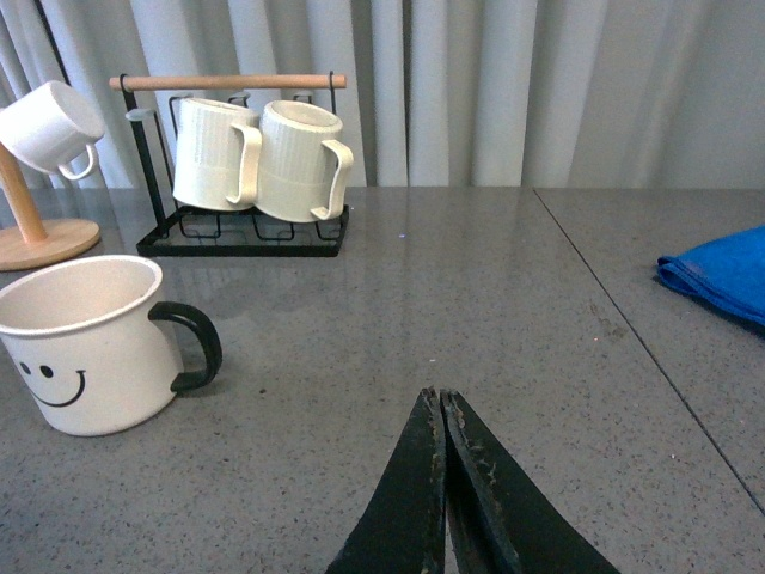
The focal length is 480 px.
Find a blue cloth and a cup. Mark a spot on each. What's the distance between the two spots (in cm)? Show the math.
Blue cloth: pixel (722, 276), depth: about 42.0 cm
Cup: pixel (90, 344), depth: about 26.2 cm
Difference in the image plane: about 46.7 cm
Depth difference = 42.0 - 26.2 = 15.8 cm
Distance = sqrt(difference in the image plane^2 + depth difference^2) = sqrt(46.7^2 + 15.8^2) = 49.3 cm
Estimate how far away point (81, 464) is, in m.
0.282
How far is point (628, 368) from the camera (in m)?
0.352
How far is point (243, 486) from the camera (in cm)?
26.8
